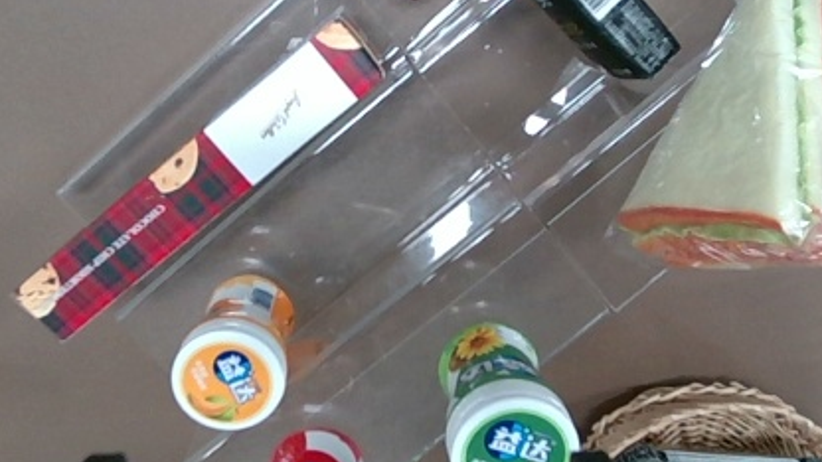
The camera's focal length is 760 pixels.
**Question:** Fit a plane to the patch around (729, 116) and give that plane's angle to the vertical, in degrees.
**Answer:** About 5°

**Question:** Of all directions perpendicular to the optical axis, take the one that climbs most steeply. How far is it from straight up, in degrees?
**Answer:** About 73°

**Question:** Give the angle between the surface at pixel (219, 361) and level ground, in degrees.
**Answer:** About 8°

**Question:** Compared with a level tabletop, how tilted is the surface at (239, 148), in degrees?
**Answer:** About 0°

